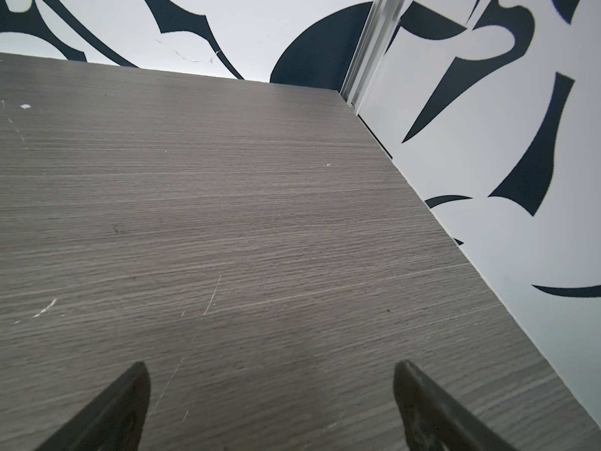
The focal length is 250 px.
Query: What's the spatial distance between point (141, 78) and point (374, 97)? [mm]
Result: 359 mm or so.
Query: For this image, determine the depth of point (69, 395). [mm]
Result: The depth is 110 mm.
Query: Give the range difference of point (374, 97) relative to point (474, 362). [mm]
Result: Around 247 mm, I think.
Query: nearer the camera? point (141, 78) or point (165, 404)
Result: Pretty sure it's point (165, 404).
Query: which one is more distant point (389, 248) or point (298, 308)
Result: Point (389, 248) sits farther back.
